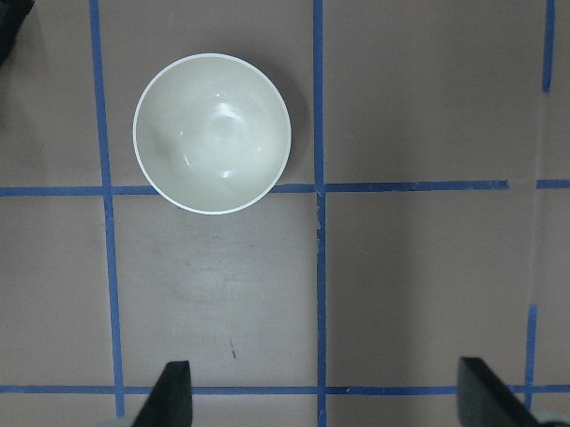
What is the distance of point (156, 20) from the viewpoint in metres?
0.474

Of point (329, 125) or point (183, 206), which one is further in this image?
point (329, 125)

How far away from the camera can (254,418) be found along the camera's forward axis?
1.726 feet

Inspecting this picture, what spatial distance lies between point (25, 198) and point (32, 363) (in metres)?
0.197

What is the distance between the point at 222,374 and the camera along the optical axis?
0.520m

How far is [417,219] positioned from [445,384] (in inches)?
8.07

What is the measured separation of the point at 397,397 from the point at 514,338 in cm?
15.5

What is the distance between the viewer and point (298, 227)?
1.641 ft

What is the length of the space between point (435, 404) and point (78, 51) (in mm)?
579

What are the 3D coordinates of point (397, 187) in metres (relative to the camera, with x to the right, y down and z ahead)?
(0.127, -0.029, 0.494)

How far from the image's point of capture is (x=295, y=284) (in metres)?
0.507

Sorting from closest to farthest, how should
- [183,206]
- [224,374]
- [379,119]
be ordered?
[183,206], [379,119], [224,374]

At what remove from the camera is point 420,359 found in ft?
1.701

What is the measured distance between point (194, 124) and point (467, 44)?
312 millimetres

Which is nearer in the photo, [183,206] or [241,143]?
[183,206]

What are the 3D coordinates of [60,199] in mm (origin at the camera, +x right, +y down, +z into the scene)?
(-255, -15, 495)

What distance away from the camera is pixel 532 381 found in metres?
0.523

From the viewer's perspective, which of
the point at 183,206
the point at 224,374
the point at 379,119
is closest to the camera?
the point at 183,206

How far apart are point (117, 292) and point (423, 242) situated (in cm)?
35.9

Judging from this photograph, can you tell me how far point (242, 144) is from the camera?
48.8 cm

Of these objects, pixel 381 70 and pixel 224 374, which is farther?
pixel 224 374

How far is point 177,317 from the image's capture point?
1.678 feet

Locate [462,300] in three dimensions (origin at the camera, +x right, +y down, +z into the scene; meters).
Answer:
(0.209, 0.102, 0.510)
